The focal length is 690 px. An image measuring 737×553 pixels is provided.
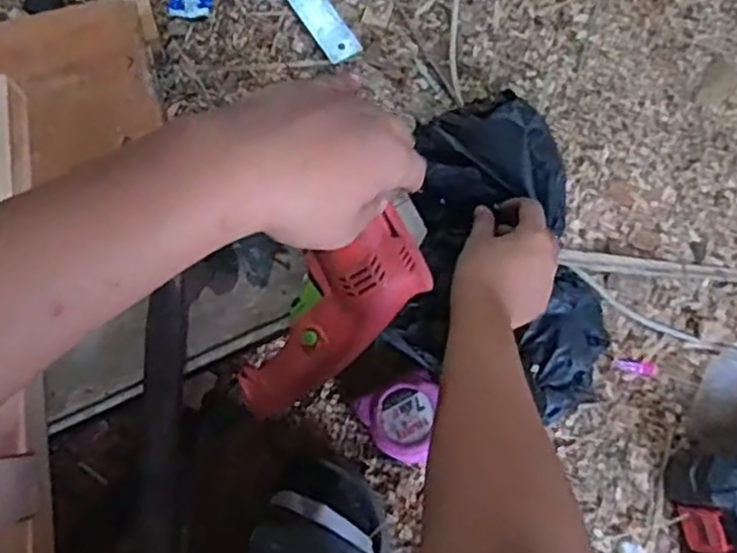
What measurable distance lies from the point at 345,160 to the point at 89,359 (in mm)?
319

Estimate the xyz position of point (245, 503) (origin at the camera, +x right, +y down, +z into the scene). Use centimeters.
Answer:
(-11.8, 21.4, 67.2)

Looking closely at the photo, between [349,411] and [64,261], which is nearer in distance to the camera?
[64,261]

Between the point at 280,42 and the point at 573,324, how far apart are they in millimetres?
445

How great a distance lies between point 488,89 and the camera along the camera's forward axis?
0.780 m

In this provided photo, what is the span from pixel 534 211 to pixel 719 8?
39.1 cm

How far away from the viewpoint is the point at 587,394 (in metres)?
0.696

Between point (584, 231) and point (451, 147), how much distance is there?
0.537 ft

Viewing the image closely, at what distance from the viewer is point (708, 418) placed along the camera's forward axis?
694 mm

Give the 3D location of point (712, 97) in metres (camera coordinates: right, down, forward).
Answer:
(0.380, -0.200, 0.782)

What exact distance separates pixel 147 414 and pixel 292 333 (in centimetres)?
12.4

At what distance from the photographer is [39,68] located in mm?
664

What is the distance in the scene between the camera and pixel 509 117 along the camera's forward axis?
0.679 m

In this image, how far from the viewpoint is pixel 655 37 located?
0.799 meters

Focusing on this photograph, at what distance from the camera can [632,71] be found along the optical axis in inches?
31.11

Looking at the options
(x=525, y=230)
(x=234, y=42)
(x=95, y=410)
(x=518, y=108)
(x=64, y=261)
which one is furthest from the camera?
(x=234, y=42)

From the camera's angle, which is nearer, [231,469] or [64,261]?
[64,261]

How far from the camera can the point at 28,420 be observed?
1.651 feet

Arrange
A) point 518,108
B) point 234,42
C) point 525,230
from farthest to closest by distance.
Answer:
point 234,42 → point 518,108 → point 525,230

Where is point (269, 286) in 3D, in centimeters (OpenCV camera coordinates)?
(-8.0, 0.7, 55.7)

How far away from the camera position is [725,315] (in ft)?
2.376

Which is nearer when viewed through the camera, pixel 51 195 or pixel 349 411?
pixel 51 195

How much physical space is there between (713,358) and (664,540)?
6.91 inches
